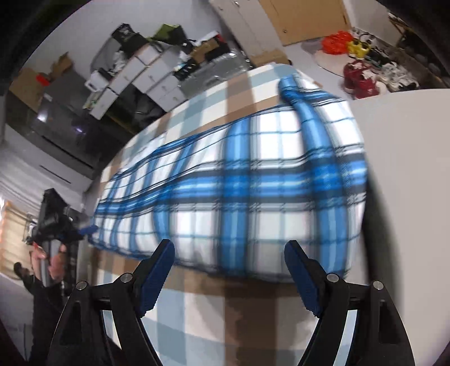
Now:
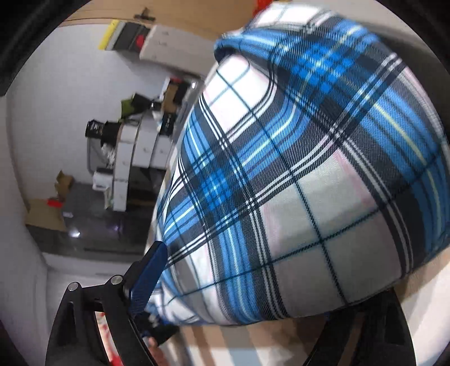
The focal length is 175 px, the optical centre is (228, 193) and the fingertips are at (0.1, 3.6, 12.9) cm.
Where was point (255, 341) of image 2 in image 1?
[186, 287]
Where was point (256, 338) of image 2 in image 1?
[189, 285]
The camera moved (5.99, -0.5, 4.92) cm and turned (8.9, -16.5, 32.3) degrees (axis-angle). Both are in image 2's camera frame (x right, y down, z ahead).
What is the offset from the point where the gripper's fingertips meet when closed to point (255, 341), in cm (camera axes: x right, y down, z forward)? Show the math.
In image 1: (186, 287)
Lens distortion: too large to triangulate
Depth by eye: about 13.9 cm
Right of the camera: about 3.0 cm
Down from the camera: about 16.4 cm
Offset = (right, down, depth) - fingertips = (3.0, 16.4, 13.9) - (0.1, 3.6, 12.9) = (2.9, 12.8, 1.0) cm
Between the fingers? no
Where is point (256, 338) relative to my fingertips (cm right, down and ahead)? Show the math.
In image 1: (189, 285)
Lens distortion: too large to triangulate
Depth by eye: about 13.9 cm
Right of the camera: about 3.1 cm
Down from the camera: about 15.8 cm
Offset = (right, down, depth) - fingertips = (3.1, 15.8, 13.9) - (0.1, 3.6, 12.9) = (3.0, 12.2, 1.0) cm
Between the fingers? no
